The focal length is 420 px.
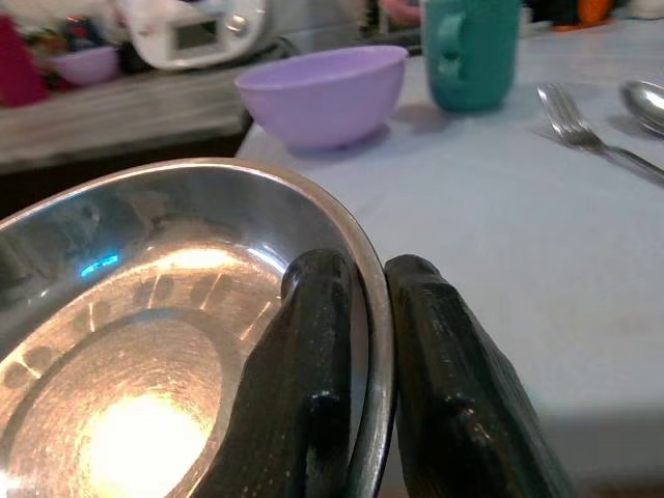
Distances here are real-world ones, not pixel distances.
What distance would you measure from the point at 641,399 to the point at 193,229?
0.528 ft

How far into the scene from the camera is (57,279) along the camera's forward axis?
165mm

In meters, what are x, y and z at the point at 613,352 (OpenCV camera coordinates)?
(0.094, 0.036, 0.142)

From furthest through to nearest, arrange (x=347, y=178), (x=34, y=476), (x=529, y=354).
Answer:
(x=347, y=178), (x=529, y=354), (x=34, y=476)

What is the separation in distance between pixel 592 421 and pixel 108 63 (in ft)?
3.548

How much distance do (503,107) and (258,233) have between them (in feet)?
0.965

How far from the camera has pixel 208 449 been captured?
107 mm

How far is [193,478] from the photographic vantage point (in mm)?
101

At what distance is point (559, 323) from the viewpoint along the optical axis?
156mm

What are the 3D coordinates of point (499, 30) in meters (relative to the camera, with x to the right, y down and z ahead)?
(0.124, -0.162, 0.315)

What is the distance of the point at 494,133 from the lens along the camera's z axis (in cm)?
31.5

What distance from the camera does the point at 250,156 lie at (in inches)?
14.49

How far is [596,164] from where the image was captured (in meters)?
0.251

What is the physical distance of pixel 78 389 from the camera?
0.432 feet

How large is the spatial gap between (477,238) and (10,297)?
200 mm

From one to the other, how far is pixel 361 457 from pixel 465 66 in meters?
0.326

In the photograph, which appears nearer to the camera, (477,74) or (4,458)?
(4,458)

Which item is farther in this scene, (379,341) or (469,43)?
(469,43)

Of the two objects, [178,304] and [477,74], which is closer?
[178,304]

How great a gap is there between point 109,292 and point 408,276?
5.16 inches

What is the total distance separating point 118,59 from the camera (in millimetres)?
947

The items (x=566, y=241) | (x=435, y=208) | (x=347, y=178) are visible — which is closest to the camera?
(x=566, y=241)

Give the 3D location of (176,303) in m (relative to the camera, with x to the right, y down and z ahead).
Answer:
(-0.057, 0.021, 0.151)
